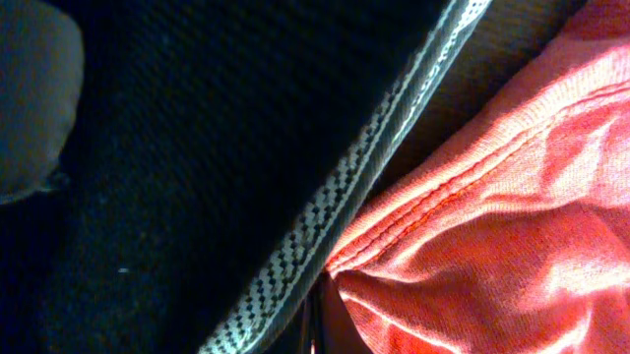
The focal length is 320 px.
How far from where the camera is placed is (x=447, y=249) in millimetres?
106

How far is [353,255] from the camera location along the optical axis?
0.327 ft

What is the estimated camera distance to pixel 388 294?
4.17 inches

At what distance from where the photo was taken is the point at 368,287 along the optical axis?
0.345 feet

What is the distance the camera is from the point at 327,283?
8.5cm

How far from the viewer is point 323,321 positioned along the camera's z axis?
6.6cm

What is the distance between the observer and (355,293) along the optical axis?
105 millimetres
